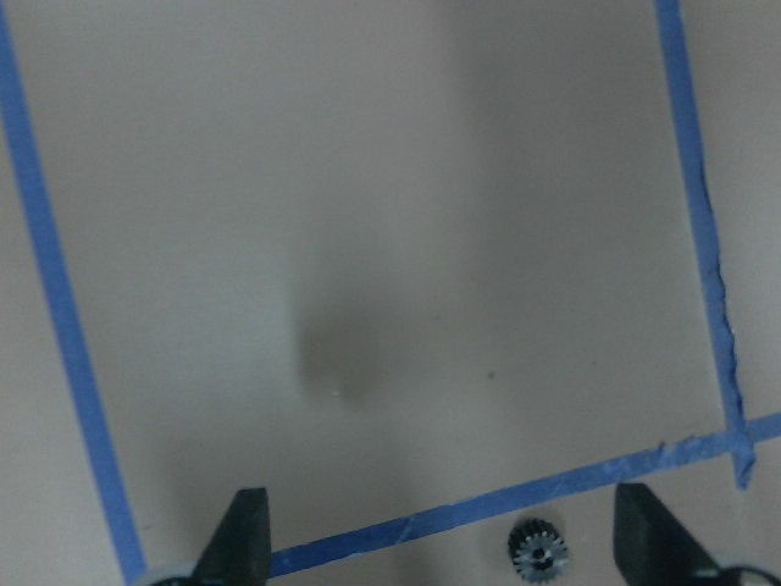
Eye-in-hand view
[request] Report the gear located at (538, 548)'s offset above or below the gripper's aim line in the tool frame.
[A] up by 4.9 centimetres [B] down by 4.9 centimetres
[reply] [B] down by 4.9 centimetres
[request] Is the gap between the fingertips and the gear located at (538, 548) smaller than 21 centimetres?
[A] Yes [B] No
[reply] [A] Yes
